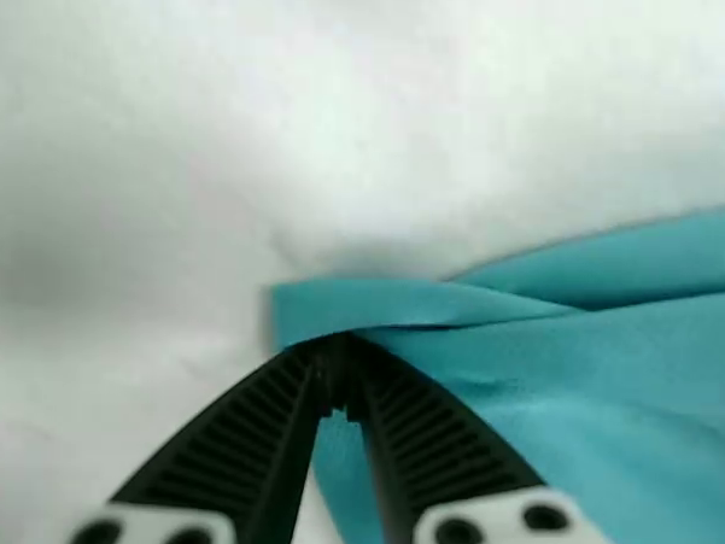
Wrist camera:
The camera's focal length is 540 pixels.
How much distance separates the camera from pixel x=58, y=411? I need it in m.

0.134 metres.

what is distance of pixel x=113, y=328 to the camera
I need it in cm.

12.3 centimetres.

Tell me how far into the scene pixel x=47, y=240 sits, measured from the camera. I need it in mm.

114 millimetres.

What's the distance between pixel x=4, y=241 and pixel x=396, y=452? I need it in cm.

9.1 centimetres.

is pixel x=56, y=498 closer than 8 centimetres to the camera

Nope.

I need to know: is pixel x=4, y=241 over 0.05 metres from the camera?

Yep.

